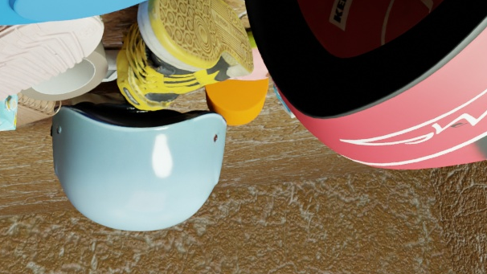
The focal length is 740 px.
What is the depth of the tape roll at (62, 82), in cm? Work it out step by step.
Endpoints: (23, 95), (103, 46)
Actual size ≈ 9.5 cm
Size in the image = √((103 - 23)² + (95 - 46)²) = 94 px
Distance from the camera = focal length · actual size / size in the image = 740 · 9.5 / 94 = 74.8 cm
